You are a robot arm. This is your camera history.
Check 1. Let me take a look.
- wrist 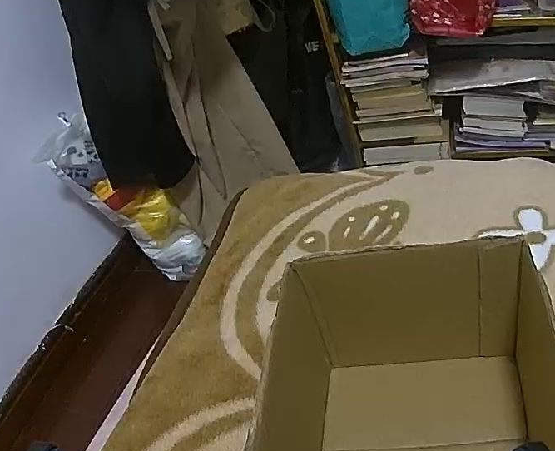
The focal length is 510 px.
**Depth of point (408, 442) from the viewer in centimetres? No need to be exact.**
30

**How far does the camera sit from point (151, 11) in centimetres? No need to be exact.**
95

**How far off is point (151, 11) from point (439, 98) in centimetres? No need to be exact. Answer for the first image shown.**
66

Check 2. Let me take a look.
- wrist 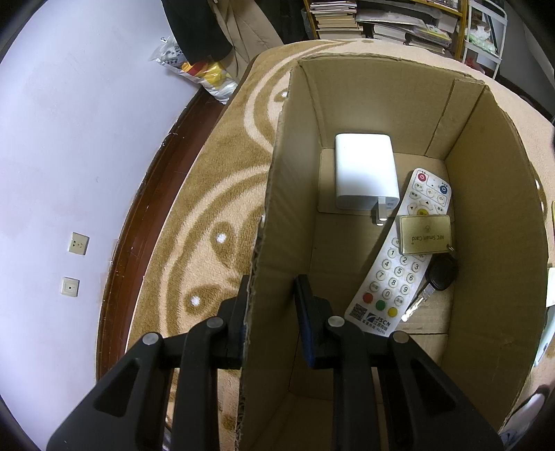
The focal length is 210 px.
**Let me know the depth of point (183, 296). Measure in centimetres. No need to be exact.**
22

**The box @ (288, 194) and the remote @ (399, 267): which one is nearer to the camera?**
box

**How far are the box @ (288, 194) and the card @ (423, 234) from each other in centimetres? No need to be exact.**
11

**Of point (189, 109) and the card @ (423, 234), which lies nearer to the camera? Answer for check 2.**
card @ (423, 234)

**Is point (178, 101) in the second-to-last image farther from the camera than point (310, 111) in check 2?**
yes

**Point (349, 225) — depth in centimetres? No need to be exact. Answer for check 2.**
18

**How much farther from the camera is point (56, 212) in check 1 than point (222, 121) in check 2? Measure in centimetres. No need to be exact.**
85

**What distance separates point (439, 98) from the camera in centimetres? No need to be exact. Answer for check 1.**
112

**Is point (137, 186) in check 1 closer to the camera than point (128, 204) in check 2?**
no

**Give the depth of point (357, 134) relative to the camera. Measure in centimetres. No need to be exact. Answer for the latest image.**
16

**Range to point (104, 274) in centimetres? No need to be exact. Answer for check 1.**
128

